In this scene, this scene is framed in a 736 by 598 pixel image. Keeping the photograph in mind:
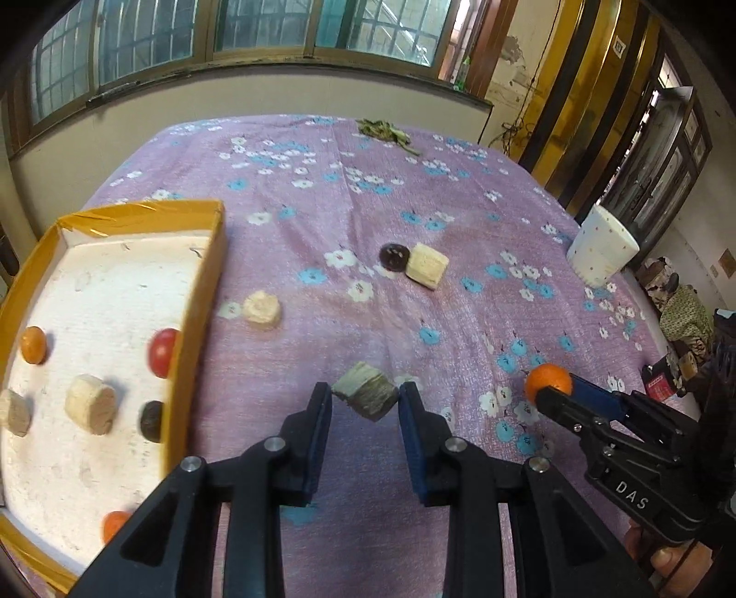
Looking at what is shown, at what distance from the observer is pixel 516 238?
0.341 metres

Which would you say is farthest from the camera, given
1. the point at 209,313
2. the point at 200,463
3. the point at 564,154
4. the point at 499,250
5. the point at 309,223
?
the point at 564,154

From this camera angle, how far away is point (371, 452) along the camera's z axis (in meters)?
0.156

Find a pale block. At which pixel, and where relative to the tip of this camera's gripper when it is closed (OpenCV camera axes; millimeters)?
[428,266], offset (55, -77, 99)

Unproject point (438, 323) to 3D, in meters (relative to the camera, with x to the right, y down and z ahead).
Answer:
(0.061, 0.005, 0.224)

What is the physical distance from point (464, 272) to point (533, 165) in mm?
1370

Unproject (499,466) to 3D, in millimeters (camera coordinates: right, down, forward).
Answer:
(41, 45, 69)

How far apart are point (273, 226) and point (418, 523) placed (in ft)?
0.903

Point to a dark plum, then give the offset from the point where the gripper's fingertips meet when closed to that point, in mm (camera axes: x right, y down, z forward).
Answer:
(394, 255), offset (27, -87, 109)

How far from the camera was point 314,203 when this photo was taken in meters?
0.294

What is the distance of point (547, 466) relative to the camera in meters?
0.061

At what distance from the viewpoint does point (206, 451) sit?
134 mm

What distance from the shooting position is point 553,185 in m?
1.062

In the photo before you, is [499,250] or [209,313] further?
[499,250]

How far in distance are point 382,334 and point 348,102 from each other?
1.200m

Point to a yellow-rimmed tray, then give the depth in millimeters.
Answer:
[203,295], 170 millimeters

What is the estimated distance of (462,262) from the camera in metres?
0.281

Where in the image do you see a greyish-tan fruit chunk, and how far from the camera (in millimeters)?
(366,397), 109 millimeters

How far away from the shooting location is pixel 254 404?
16.0cm

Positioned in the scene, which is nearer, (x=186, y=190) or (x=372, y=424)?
(x=372, y=424)

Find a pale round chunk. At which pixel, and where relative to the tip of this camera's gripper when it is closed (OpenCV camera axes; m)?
(261, 311), offset (-0.070, -0.039, 0.056)

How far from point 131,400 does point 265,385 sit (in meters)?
0.099
